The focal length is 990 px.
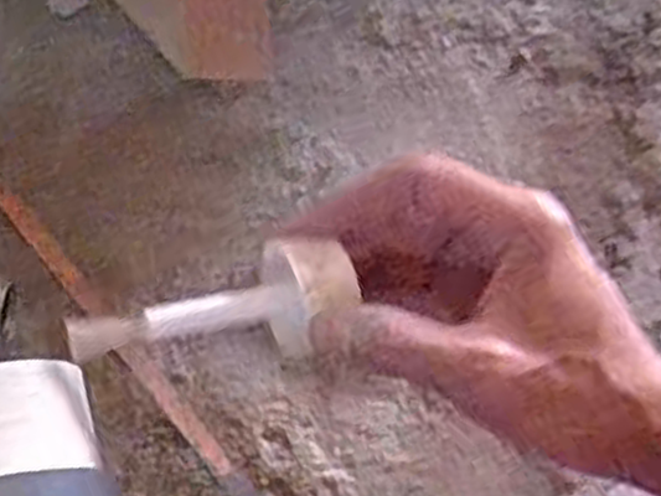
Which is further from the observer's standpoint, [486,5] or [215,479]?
[486,5]

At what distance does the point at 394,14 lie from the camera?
2.091 feet

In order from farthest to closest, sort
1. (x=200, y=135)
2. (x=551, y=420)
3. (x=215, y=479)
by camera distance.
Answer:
(x=200, y=135) > (x=215, y=479) > (x=551, y=420)

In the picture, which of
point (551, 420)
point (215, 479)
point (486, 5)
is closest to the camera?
point (551, 420)

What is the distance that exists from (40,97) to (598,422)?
363 millimetres

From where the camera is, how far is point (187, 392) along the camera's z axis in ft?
1.692

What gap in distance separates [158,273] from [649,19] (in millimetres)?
338

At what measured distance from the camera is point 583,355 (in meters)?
0.337

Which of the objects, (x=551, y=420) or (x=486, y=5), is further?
(x=486, y=5)

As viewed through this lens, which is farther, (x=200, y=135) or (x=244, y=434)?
(x=200, y=135)

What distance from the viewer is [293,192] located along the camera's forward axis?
572 mm

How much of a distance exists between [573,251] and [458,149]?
26.7cm

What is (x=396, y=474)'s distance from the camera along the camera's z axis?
0.532 m

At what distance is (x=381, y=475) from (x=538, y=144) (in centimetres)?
21.8

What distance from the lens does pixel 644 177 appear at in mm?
599

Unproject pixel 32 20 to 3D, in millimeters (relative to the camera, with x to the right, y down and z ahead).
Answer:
(-178, -137, 574)

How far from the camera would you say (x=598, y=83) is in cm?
63.4

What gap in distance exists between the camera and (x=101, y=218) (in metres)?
0.541

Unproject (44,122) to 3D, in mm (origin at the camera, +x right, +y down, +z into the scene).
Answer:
(-164, -73, 552)

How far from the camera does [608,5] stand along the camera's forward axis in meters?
0.660

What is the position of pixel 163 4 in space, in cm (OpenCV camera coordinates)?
(-10.3, -15.0, 60.0)

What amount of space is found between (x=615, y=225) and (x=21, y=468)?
0.389 meters
